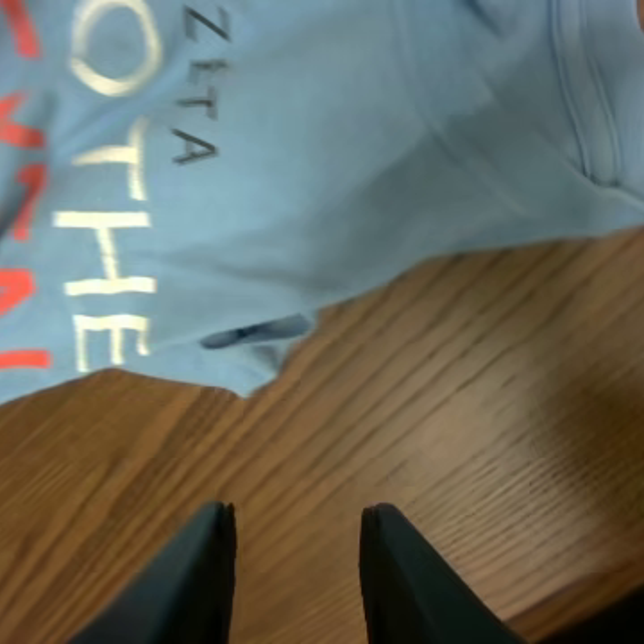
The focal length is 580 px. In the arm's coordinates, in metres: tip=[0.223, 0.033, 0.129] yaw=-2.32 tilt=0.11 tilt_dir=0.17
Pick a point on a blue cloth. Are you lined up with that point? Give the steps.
Blue cloth: pixel (68, 188)
Going straight down, the gripper lands at: (327, 285)
Offset right in the image ≈ -0.095 m
Offset up in the image ≈ 0.036 m
Image right, in the arm's axes = (cos(yaw), sin(yaw)) = (cos(-2.32), sin(-2.32)) = (-0.681, -0.732)
Image up, in the arm's axes = (-sin(yaw), cos(yaw)) = (0.732, -0.681)
Move = offset right · image right + offset up · image up = -0.095 · (-0.681, -0.732) + 0.036 · (0.732, -0.681) = (0.091, 0.045) m
Target = tip + move = (0.223, 0.033) + (0.091, 0.045) = (0.314, 0.078) m
Distance to move = √(0.091² + 0.045²) = 0.102 m
Lined up (within 0.02 m)? 0.102 ≥ 0.02, so no
